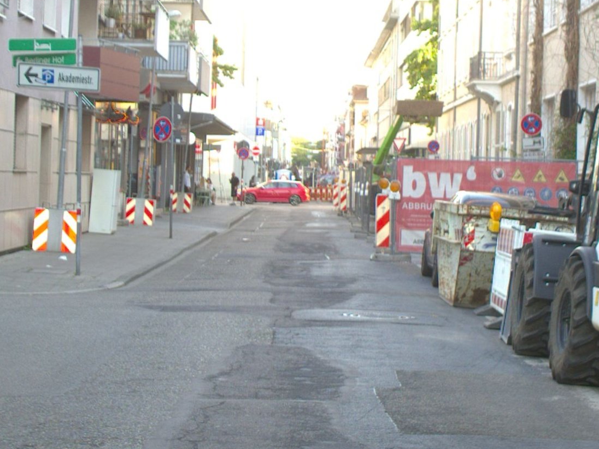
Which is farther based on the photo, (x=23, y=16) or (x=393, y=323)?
(x=23, y=16)

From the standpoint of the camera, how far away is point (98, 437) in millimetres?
11865

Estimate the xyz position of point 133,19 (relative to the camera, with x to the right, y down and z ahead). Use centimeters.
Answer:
(-406, -497, 4544)

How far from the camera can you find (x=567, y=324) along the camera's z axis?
16.2m

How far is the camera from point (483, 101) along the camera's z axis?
252ft

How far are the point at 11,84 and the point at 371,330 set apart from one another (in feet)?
37.5

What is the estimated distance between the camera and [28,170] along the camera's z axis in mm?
33614

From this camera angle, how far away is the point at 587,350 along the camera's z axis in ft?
46.4

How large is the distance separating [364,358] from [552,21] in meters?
37.4

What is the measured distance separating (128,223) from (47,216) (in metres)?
9.32

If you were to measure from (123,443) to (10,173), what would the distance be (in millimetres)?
19432

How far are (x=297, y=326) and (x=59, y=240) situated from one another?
552 inches

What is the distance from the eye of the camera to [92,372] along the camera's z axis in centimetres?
1590

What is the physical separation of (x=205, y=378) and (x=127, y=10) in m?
34.3

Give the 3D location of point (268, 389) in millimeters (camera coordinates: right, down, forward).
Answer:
(-243, 1290, 14805)

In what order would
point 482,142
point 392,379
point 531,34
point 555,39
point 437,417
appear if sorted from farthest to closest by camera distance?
point 482,142
point 531,34
point 555,39
point 392,379
point 437,417

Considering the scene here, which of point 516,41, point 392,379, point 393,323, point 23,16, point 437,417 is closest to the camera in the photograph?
point 437,417

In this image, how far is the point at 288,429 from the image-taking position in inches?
489

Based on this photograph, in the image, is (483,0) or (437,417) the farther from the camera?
(483,0)

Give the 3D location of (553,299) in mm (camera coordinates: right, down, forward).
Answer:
(2157, 635, 16048)

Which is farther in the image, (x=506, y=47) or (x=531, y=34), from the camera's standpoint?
(x=506, y=47)

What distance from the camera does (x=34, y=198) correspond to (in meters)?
32.6

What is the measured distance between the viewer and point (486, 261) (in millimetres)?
22006
